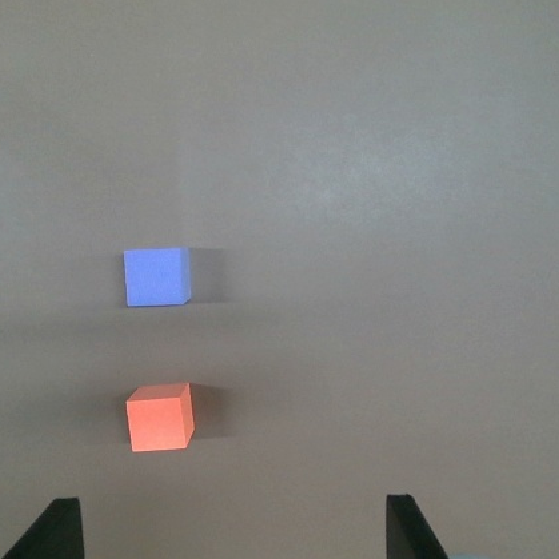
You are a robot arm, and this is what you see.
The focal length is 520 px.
[request] Can you tell me how I should move the hand, sideways, vertically and forward or back, to get to the blue block @ column 156, row 271 (m)?
[reply] Left: 0.104 metres; up: 0.063 metres; forward: 0.394 metres.
[request] How far away does the orange block @ column 160, row 411 sit from the point where this was shot (m)?
[reply] 0.578 metres.
[request] Is the orange block @ column 160, row 411 left or right of the gripper, and by how much (m)?
[reply] Left: 0.106 metres.
